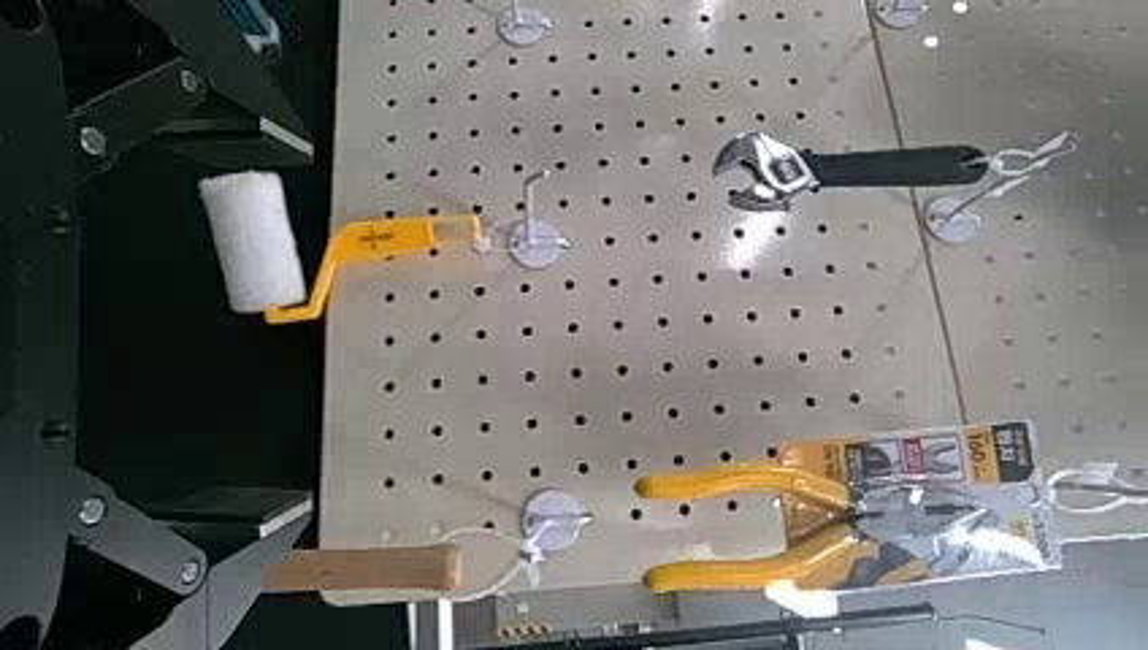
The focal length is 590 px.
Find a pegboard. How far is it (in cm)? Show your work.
Position in the image: (724, 331)
Edges: (334, 293), (932, 293)
Span in pixels = 932 − 334 = 598 px
Actual span ≈ 39.1 cm
Distance from the camera = focal length × actual span / span in pixels = 590 × 39.1 / 598 = 38.6 cm
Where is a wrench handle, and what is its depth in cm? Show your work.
Position in the image: (930, 166)
Edges: (810, 166), (986, 166)
Span in pixels = 986 − 810 = 176 px
Actual span ≈ 9.7 cm
Distance from the camera = focal length × actual span / span in pixels = 590 × 9.7 / 176 = 32.5 cm
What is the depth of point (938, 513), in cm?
27.0
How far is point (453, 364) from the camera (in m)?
0.365
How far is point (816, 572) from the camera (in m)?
0.265
